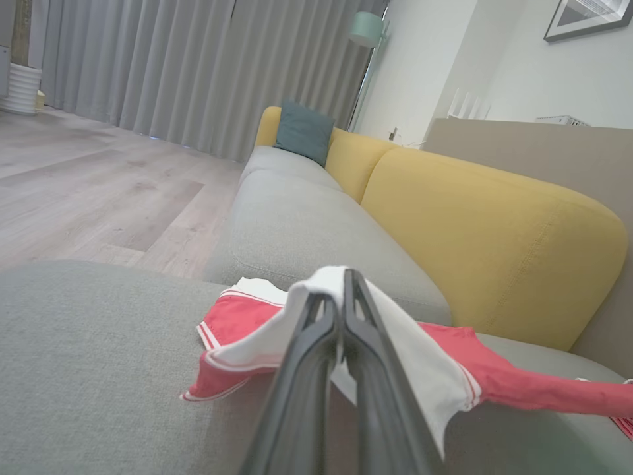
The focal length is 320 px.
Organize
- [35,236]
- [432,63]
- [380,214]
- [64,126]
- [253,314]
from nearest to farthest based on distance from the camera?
1. [253,314]
2. [35,236]
3. [380,214]
4. [432,63]
5. [64,126]

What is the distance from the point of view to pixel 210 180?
8.279ft

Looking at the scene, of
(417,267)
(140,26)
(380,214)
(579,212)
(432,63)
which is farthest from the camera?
(140,26)

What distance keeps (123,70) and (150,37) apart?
416 millimetres

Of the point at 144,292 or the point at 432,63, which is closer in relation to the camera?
the point at 144,292

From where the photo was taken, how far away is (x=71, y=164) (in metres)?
1.88

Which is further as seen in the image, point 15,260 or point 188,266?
point 188,266

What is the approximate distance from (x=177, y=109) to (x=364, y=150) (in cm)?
245.5

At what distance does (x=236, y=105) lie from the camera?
352.5 centimetres

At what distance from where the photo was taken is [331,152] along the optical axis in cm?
274.2

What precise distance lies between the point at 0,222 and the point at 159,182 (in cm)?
102.4

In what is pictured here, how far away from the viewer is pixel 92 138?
2622 mm

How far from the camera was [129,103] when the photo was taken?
11.038ft

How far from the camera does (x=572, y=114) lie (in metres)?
1.29

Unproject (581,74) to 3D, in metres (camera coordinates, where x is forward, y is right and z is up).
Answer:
(1.282, 1.124, 0.694)

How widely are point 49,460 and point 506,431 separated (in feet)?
1.31

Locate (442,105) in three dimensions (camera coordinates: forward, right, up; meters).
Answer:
(1.876, 0.743, 0.780)

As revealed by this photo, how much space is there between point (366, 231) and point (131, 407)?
0.87 meters

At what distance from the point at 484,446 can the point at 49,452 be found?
355 millimetres

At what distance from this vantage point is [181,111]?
347.0cm

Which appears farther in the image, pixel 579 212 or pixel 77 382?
pixel 579 212

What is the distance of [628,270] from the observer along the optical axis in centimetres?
70.7

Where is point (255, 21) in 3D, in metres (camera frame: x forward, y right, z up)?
(3.306, -0.606, 2.160)
